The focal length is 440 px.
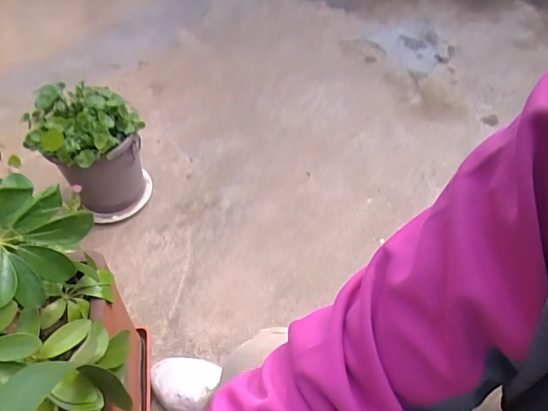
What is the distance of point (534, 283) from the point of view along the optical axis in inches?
7.69

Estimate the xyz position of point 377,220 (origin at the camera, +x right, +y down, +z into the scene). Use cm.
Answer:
(24.2, 3.5, 103.2)

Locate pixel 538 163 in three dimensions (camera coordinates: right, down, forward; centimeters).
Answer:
(11.7, -1.9, 19.5)

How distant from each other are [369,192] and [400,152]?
0.568 ft

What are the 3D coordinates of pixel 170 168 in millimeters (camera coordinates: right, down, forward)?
(-272, -96, 1157)

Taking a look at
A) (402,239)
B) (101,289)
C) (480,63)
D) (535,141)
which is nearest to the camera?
(535,141)

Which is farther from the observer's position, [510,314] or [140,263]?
[140,263]

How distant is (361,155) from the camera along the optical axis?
115.1 cm

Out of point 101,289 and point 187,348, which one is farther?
point 187,348

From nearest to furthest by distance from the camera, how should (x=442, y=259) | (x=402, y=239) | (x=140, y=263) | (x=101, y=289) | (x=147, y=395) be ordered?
(x=442, y=259) → (x=402, y=239) → (x=101, y=289) → (x=147, y=395) → (x=140, y=263)

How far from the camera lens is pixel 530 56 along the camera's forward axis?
4.715 feet

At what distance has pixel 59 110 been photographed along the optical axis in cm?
97.5

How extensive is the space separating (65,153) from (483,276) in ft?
2.801

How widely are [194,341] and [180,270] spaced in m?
0.172

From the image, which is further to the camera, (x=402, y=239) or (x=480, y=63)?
(x=480, y=63)

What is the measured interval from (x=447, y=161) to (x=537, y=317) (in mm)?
995

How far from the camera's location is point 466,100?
1.330 m

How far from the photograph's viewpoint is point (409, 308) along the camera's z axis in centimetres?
24.0

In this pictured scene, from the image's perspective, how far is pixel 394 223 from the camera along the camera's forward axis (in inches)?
40.62

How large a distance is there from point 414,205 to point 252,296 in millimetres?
445

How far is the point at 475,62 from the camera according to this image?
1.440 meters

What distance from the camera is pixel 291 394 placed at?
287mm

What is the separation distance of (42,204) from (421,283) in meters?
0.386
